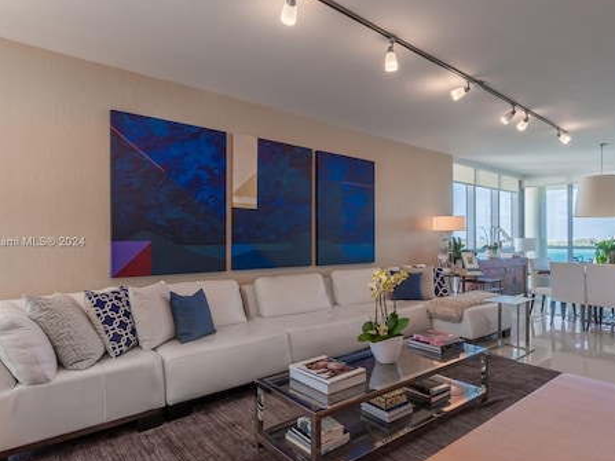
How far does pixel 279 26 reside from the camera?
2.53 meters

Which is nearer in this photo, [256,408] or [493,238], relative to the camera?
[256,408]

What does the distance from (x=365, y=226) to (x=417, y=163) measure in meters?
1.53

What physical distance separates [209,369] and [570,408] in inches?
85.7

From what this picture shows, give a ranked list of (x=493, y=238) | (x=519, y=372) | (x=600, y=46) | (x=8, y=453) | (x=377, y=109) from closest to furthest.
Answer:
(x=8, y=453) < (x=600, y=46) < (x=519, y=372) < (x=377, y=109) < (x=493, y=238)

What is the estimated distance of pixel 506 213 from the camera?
25.6 ft

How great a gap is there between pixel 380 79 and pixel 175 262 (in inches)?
94.7

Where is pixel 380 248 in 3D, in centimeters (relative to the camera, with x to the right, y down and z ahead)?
(101, 25, 508)

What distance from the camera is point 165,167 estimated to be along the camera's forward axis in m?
3.49

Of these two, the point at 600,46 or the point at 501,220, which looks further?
the point at 501,220

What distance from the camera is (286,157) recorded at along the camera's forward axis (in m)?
4.19

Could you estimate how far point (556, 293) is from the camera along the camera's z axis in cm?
454

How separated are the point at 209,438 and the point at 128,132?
2.44 m

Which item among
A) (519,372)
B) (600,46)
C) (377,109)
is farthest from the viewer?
(377,109)

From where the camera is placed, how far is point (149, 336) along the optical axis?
277cm

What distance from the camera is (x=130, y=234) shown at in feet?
10.9

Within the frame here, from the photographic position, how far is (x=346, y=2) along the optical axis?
223 cm

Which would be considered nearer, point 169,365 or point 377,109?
point 169,365

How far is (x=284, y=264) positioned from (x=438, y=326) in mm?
1819

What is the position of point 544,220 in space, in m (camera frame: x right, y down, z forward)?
(5.36, -0.22, 8.01)

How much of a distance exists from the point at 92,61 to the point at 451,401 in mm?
3703

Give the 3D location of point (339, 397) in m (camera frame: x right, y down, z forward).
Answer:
(0.17, 0.86, 1.93)

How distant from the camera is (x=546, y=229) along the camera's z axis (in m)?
7.99
